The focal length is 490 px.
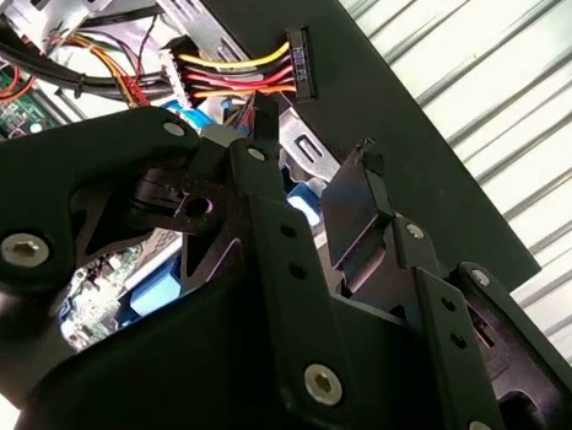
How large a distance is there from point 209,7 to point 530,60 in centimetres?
26.6

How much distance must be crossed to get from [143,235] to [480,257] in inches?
5.91

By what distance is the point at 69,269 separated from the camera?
2.63 inches

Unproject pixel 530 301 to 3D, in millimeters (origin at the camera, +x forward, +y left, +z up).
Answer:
(421, -210, -74)

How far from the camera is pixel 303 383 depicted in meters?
0.06

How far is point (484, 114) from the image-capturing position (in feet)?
1.17

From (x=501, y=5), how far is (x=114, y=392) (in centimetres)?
35.4

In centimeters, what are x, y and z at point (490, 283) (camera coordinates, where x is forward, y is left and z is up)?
(12.0, -5.0, -1.7)

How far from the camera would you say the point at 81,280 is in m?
0.39

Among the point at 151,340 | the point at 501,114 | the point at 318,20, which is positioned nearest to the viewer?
the point at 151,340

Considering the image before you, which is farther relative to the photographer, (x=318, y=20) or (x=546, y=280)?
(x=546, y=280)

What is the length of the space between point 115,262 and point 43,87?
136 millimetres

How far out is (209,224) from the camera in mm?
112

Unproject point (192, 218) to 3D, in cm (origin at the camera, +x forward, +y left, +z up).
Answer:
(10.9, 2.1, -0.1)

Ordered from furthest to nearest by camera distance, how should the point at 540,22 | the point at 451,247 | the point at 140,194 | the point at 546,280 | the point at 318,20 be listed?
the point at 546,280 > the point at 540,22 > the point at 451,247 > the point at 318,20 > the point at 140,194

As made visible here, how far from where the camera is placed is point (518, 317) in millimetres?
110

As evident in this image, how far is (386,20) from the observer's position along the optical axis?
1.075ft

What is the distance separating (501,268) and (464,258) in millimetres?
17

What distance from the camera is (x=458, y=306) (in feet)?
0.32

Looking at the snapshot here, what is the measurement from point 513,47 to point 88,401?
1.186 feet

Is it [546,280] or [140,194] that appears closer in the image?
[140,194]

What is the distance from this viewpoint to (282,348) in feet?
0.22

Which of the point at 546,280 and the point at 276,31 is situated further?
the point at 546,280
